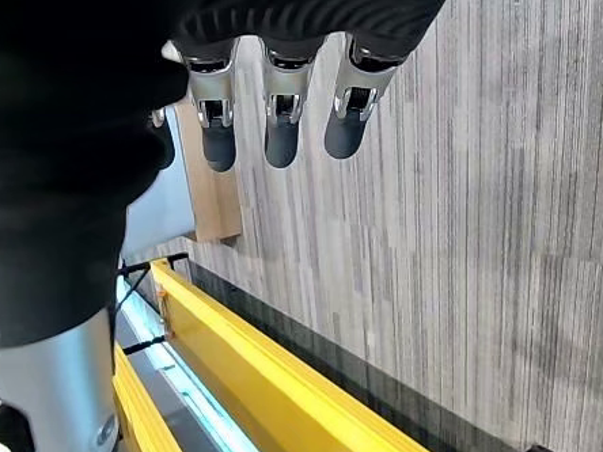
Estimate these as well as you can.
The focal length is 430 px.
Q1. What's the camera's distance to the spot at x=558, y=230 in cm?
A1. Roughly 55.1 cm from the viewpoint.

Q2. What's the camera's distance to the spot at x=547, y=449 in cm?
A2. Roughly 63.6 cm from the viewpoint.

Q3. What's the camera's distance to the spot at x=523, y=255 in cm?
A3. Roughly 59.9 cm from the viewpoint.

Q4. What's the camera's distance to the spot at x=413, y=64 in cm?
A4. Roughly 63.7 cm from the viewpoint.

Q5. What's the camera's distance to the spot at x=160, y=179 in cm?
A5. Roughly 102.2 cm from the viewpoint.

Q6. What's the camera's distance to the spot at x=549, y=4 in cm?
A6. Roughly 48.2 cm from the viewpoint.

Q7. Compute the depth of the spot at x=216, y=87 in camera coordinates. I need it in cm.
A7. Looks like 14.2 cm.

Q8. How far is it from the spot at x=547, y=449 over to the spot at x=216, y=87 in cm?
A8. Straight line: 71.5 cm.

